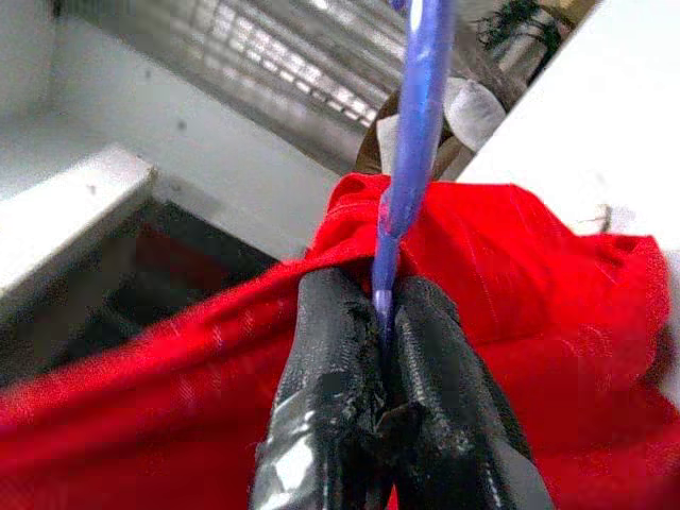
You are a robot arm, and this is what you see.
Q1. Is the camera more than 30 mm away from the point at (316, 358)? Write 1 for yes and 0 for no.
A1. 1

Q2. Is the camera more than 120 mm away from the point at (301, 340)? Write 1 for yes and 0 for no.
A2. 0

Q3. Is the camera more than 470 mm away from the point at (661, 138)? Write 1 for yes and 0 for no.
A3. 0

Q4. Is the camera more than 100 mm away from the point at (366, 353)? Write 1 for yes and 0 for no.
A4. 0

